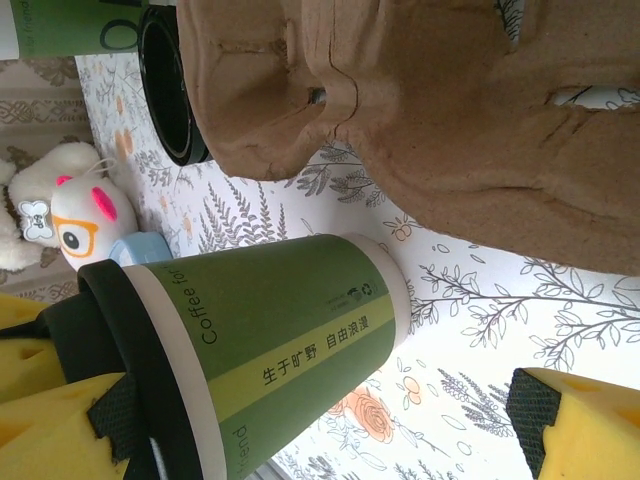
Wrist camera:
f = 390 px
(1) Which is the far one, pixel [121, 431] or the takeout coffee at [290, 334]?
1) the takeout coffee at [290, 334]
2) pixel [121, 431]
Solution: 1) the takeout coffee at [290, 334]
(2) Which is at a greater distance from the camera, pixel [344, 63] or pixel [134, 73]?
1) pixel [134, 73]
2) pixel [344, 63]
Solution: 1) pixel [134, 73]
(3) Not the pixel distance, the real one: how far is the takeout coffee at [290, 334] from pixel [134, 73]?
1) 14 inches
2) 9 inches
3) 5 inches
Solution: 1) 14 inches
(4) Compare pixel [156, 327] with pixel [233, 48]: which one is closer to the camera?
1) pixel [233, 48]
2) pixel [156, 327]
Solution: 2) pixel [156, 327]
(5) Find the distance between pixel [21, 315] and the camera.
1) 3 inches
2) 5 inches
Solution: 2) 5 inches
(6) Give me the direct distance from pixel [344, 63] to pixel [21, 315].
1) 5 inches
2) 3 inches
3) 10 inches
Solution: 1) 5 inches
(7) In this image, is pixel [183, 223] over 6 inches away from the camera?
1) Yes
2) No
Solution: 1) Yes
